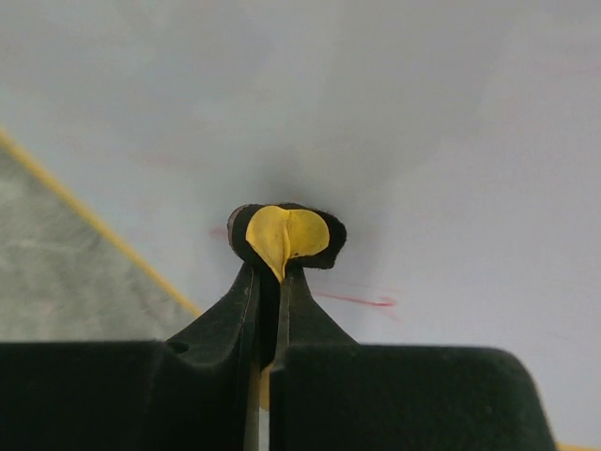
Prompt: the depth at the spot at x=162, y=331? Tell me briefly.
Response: Roughly 24.8 centimeters.

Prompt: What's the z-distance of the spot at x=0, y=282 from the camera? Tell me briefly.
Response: Estimated at 20.7 centimeters.

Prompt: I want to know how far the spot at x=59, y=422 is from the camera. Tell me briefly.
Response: 2.9 centimeters or so.

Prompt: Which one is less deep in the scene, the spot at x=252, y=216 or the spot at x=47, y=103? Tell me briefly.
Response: Going with the spot at x=252, y=216.

